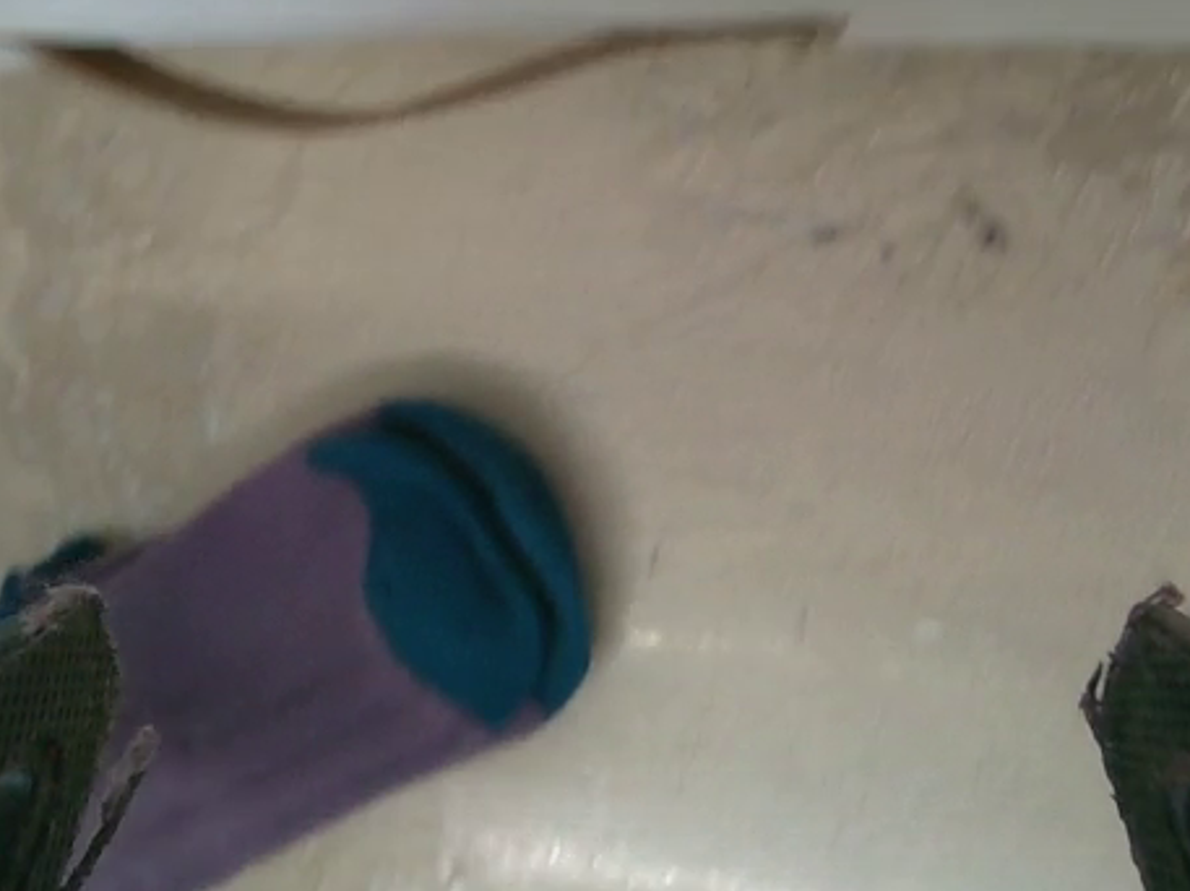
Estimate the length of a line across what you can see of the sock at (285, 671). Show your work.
Actual size ≈ 7.2 cm
Edges: (204, 511), (354, 806)
Size in the image = √((354 - 204)² + (806 - 511)²) = 331 px
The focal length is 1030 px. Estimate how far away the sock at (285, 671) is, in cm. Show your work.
Distance from the camera = focal length · actual size / size in the image = 1030 · 7.2 / 331 = 22.4 cm
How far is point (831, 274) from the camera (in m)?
0.187
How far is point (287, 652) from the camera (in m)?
0.222
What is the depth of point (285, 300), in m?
0.241
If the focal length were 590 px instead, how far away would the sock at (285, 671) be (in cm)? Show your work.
Distance from the camera = focal length · actual size / size in the image = 590 · 7.2 / 331 = 12.8 cm
